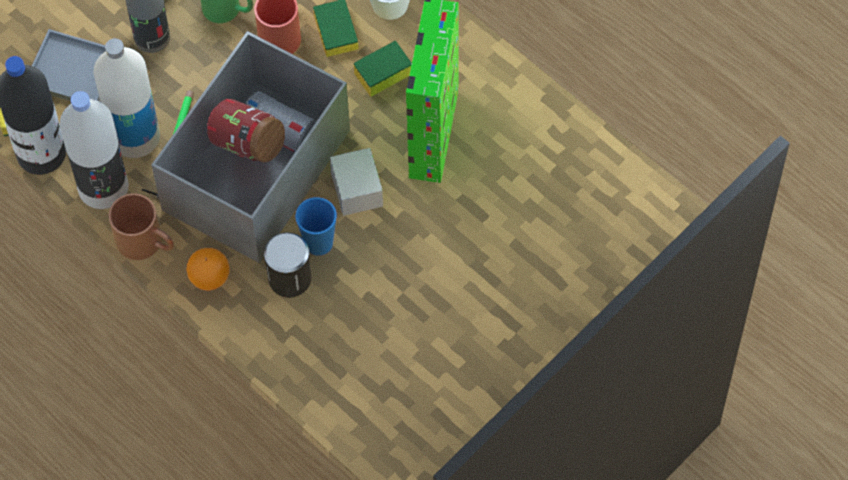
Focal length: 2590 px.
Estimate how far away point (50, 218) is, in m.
5.41
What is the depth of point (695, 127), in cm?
548.8
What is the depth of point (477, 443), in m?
3.90
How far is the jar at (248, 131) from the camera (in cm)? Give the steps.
True size ≈ 13.0 cm
Endpoints: (210, 117), (282, 145)
Apparent size = √((282 - 210)² + (145 - 117)²) = 77 px
Depth = focal length × true size / apparent size = 2590 × 13.0 / 77 = 437.3 cm
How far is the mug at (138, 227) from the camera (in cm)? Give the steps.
True size ≈ 11.4 cm
Endpoints: (127, 194), (149, 256)
Apparent size = √((149 - 127)² + (256 - 194)²) = 66 px
Depth = focal length × true size / apparent size = 2590 × 11.4 / 66 = 447.4 cm
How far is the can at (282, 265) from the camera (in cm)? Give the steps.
True size ≈ 7.2 cm
Endpoints: (266, 267), (309, 263)
Apparent size = √((309 - 266)² + (267 - 263)²) = 43 px
Depth = focal length × true size / apparent size = 2590 × 7.2 / 43 = 433.7 cm
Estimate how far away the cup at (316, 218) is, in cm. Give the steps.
True size ≈ 10.2 cm
Endpoints: (316, 197), (316, 254)
Apparent size = 254 - 197 = 57 px
Depth = focal length × true size / apparent size = 2590 × 10.2 / 57 = 463.5 cm
